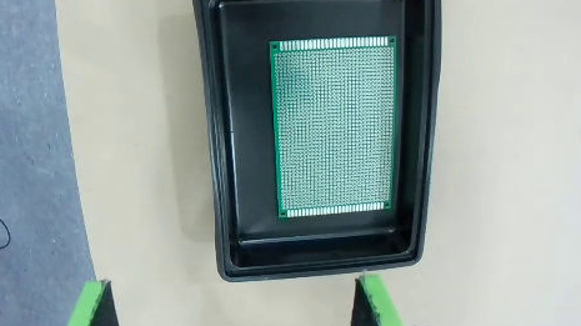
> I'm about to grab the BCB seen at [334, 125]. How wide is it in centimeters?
About 8cm
